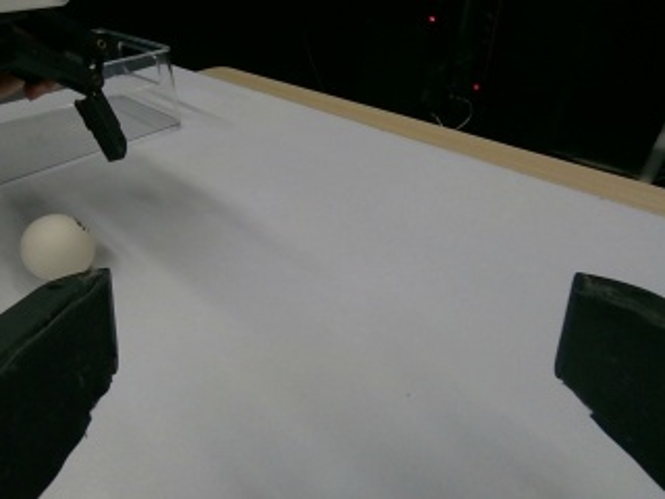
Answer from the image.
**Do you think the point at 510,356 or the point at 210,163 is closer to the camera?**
the point at 510,356

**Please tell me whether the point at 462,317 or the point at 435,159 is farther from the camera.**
the point at 435,159

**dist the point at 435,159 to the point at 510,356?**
20.9 cm

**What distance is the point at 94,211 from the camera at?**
32.2 cm

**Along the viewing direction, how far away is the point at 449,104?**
165.9 cm

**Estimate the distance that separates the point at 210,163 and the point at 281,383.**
23.9 cm

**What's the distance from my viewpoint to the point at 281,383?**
20.6 cm

